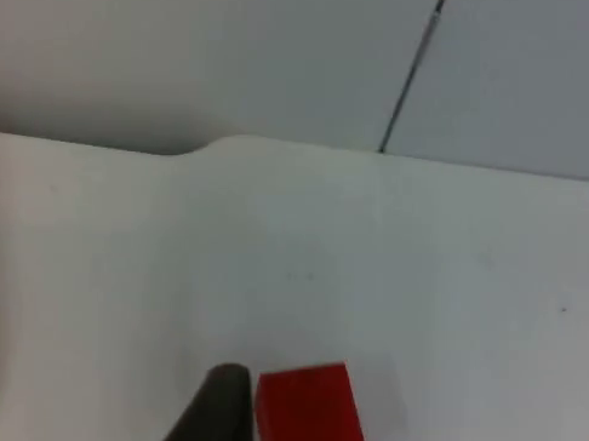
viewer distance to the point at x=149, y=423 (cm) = 43.7
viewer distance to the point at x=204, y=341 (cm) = 46.8
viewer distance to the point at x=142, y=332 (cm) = 46.6
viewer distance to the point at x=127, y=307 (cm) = 47.4
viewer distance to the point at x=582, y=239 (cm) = 55.0
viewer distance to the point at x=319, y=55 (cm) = 47.2
